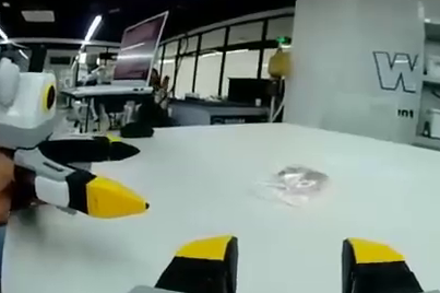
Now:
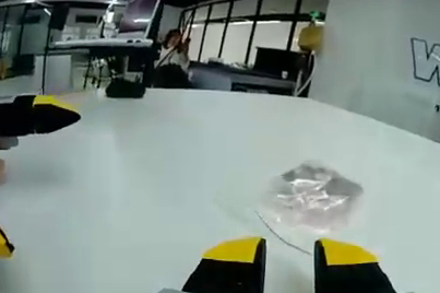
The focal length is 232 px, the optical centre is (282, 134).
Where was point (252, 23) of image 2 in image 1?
[222, 54]
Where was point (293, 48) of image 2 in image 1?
[263, 75]
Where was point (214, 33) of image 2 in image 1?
[186, 67]
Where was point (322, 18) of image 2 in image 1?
[288, 42]
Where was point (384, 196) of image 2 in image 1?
[346, 182]
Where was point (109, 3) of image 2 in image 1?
[81, 44]
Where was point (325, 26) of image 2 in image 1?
[292, 51]
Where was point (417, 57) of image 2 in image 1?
[381, 68]
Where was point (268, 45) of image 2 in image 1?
[239, 75]
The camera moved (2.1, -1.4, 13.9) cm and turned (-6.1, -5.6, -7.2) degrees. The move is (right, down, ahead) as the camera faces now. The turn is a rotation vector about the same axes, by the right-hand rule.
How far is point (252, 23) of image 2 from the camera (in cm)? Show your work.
In image 1: (222, 54)
Lens distortion: too large to triangulate
Estimated depth ≈ 417.6 cm
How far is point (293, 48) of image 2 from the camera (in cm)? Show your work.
In image 1: (263, 75)
Lens distortion: small
Corrected for the turn = (263, 75) rotated by (6.1, 5.6, 7.2) degrees = (295, 47)
Shift in x = 295 − 293 = 2 px, too small to triangulate
Estimated depth ≈ 368.2 cm
